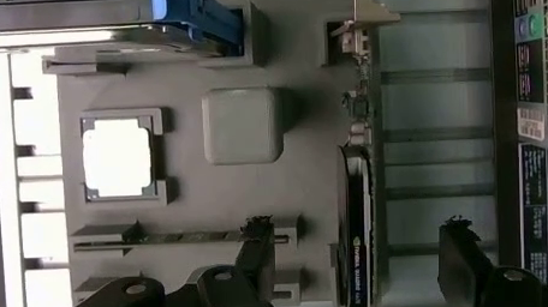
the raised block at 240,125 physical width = 2.8 cm
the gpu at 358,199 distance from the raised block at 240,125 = 9.1 cm
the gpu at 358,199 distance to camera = 24.1 cm
